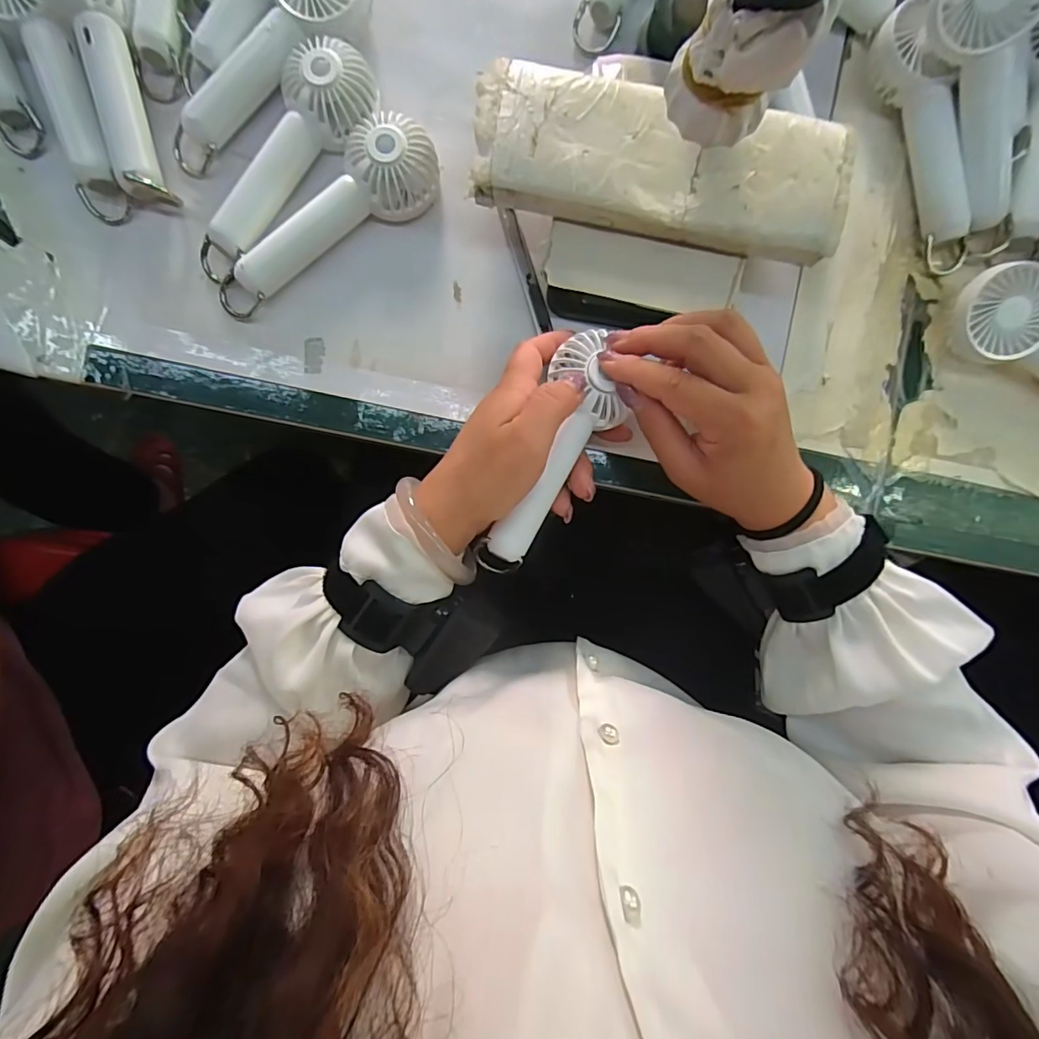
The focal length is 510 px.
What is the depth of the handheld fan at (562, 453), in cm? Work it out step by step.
Edges: (602, 329), (509, 571)
Real span ≈ 15.7 cm
Apparent span = sqrt((602 - 509)^2 + (571 - 329)^2) = 259 px
Distance = focal length * real span / apparent span = 510 * 15.7 / 259 = 30.9 cm
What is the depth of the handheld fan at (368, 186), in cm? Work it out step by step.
Edges: (220, 284), (437, 154)
Real span ≈ 16.0 cm
Apparent span = sqrt((437 - 220)^2 + (284 - 154)^2) = 253 px
Distance = focal length * real span / apparent span = 510 * 16.0 / 253 = 32.3 cm
